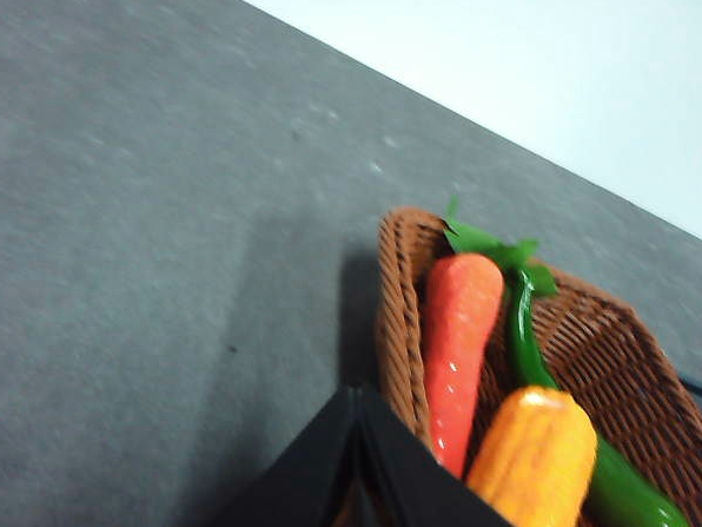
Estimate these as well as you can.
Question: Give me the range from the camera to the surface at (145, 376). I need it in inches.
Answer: I'd say 9.2 in.

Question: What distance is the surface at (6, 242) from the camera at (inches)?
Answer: Approximately 9.9 in.

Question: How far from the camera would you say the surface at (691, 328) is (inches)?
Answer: 22.2 in.

